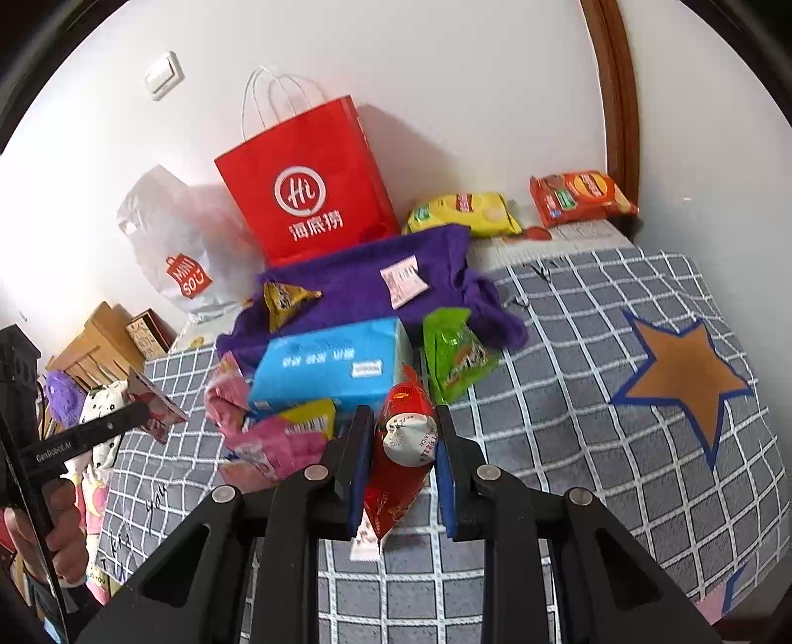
Select down or up: on screen, which way is the grey checked cover at <540, 416> from the orange chip bag at <587, 195>?
A. down B. up
=> A
Which is it for the grey checked cover at <540, 416> to reach the red snack packet at <405, 439>: farther from the camera, or closer to it?
A. closer B. farther
=> A
In this wrist-camera shot, is the orange chip bag at <587, 195> to the right or the left of the green packet at <458, 358>?
A. right B. left
=> A
Is the green packet at <458, 358> too wide for the fingers, given they open to 94 mm?
A. Yes B. No
=> B
